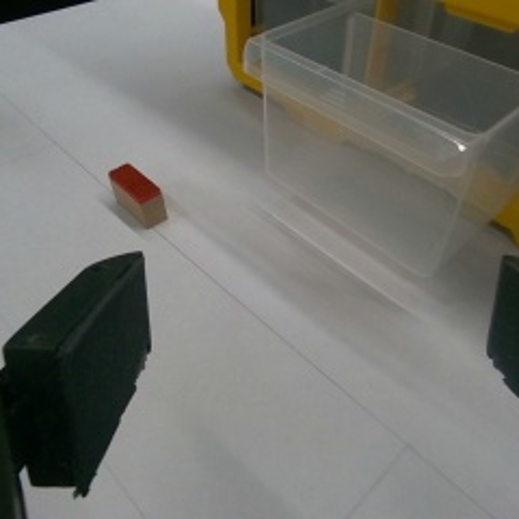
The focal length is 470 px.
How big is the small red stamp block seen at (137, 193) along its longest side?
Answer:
42 millimeters.
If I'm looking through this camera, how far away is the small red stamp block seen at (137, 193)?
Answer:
266 millimeters.
